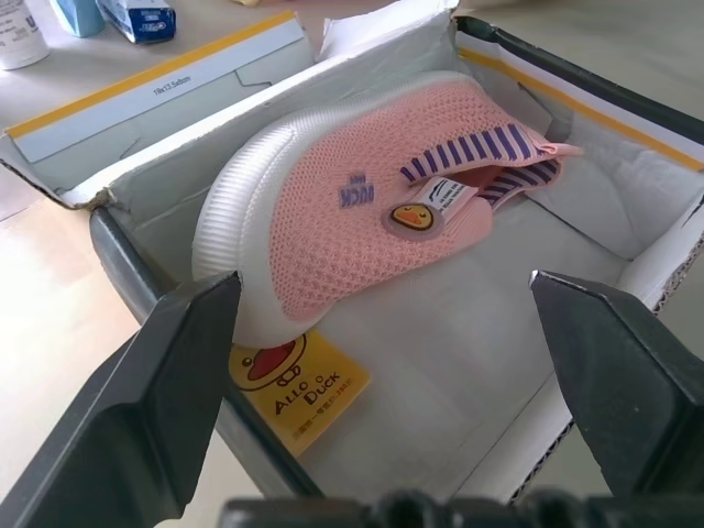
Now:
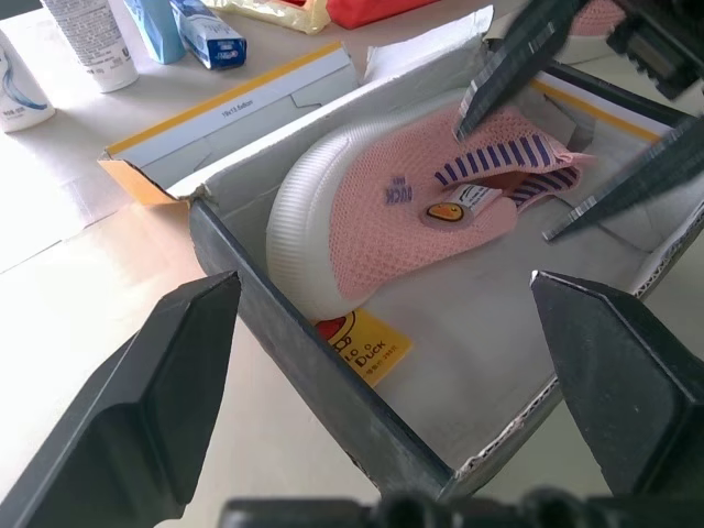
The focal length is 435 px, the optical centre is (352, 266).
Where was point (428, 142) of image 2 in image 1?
[390, 134]
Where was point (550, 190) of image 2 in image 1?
[525, 186]
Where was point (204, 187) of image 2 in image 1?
[107, 192]
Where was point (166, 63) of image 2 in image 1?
[83, 36]
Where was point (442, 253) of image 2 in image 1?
[408, 266]
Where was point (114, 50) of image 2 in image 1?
[16, 18]
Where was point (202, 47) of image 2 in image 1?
[124, 18]
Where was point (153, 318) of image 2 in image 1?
on the gripper
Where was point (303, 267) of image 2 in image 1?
hidden
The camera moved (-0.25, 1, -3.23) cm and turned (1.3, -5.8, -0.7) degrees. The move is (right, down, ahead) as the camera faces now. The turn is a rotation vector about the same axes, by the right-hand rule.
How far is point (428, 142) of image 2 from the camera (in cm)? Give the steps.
Same point in image 1: (390, 134)
Lens distortion: small
Corrected for the turn = (390, 134) rotated by (-1.3, 5.8, 0.7) degrees = (436, 144)
Disparity in x = 436 - 428 = 8 px, too small to triangulate
Depth: about 20.4 cm
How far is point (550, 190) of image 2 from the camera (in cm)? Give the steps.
Same point in image 1: (525, 186)
Lens distortion: small
Corrected for the turn = (525, 186) rotated by (-1.3, 5.8, 0.7) degrees = (578, 195)
Disparity in x = 578 - 550 = 28 px
Pixels from centre = 578 - 352 = 226 px
Depth = (focal length * move right - pixels from centre * move ahead) / disparity = (435 * (-0.25) - 226 * (-3.23)) / 28 = (-108.75 - (-729.98)) / 28 = 621.23 / 28 = 22.2 cm
